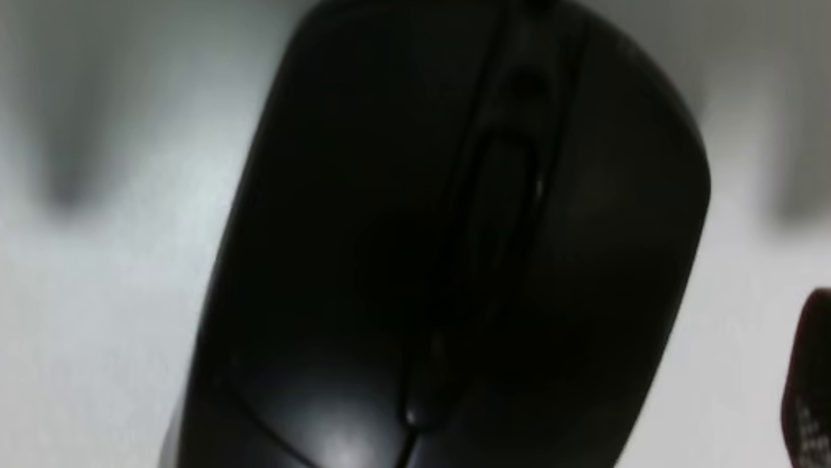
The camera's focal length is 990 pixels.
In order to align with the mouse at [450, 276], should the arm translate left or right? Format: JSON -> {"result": "right"}
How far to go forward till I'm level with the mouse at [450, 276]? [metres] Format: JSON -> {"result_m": 0.008}
